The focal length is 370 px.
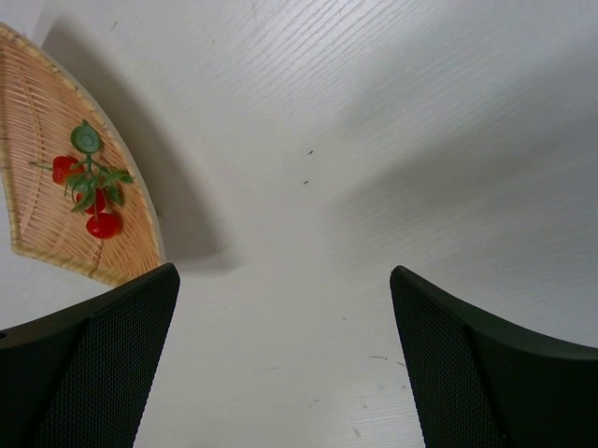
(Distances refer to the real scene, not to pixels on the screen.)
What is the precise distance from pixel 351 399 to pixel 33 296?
455mm

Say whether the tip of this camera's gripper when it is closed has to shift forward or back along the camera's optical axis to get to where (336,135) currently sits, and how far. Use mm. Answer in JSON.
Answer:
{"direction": "forward", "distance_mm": 77}

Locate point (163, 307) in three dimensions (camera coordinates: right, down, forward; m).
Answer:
(-0.050, 0.029, 0.134)

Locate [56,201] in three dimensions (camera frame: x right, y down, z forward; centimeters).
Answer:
(-23.5, -2.8, 35.1)

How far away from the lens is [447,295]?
0.106 metres

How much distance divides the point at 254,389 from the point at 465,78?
0.358 m

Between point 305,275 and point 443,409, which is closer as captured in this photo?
point 443,409

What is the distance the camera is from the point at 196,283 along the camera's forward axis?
35.0 cm

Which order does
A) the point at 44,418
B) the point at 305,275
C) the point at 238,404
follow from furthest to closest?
the point at 238,404 → the point at 305,275 → the point at 44,418

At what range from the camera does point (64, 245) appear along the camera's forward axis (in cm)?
36.1

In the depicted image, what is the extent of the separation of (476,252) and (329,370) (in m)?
0.179

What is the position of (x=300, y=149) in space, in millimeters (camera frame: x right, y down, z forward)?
(1, -52, 240)

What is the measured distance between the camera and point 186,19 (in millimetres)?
226

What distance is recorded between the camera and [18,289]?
51.3 cm

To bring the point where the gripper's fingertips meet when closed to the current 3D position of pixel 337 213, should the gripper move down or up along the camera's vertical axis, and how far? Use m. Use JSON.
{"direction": "up", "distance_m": 0.028}

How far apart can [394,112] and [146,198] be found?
175 mm

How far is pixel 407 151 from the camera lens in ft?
0.701

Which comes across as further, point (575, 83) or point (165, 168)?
point (165, 168)

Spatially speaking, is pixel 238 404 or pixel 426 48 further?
pixel 238 404

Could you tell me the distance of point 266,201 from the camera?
27.1cm

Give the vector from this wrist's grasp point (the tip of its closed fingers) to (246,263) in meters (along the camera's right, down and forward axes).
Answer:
(-0.039, 0.012, 0.161)

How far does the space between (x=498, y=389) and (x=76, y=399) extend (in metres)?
0.089

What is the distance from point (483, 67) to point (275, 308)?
0.236 meters

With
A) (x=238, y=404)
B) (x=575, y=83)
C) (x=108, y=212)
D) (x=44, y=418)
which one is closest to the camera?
(x=44, y=418)

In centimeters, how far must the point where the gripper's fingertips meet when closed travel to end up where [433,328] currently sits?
6.5

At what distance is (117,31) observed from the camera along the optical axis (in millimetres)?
250

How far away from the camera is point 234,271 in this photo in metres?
0.321
